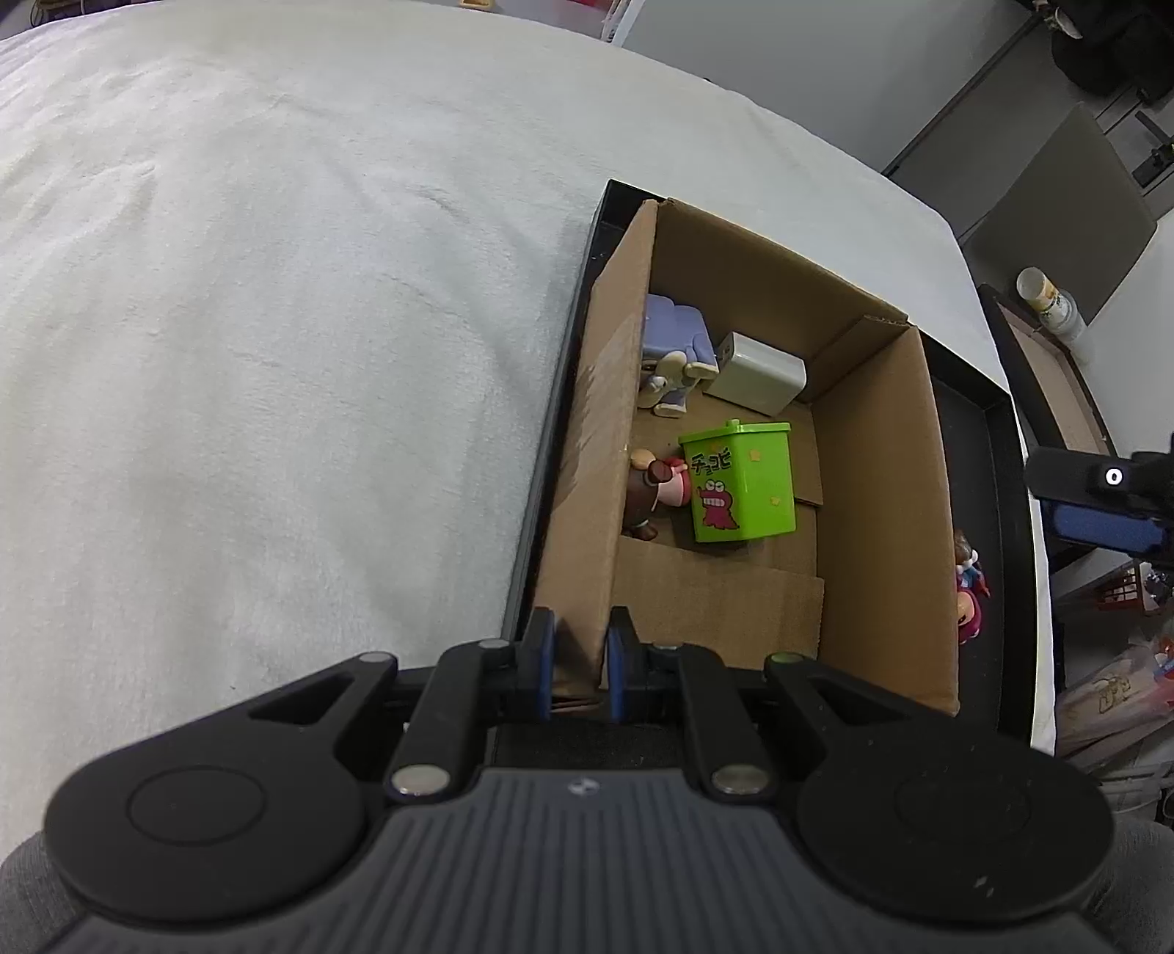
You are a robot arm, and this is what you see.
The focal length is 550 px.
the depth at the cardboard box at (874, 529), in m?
0.237
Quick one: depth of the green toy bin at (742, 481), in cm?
21.9
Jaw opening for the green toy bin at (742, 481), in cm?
4.4
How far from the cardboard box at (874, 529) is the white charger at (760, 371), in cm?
9.7
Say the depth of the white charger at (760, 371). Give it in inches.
10.3
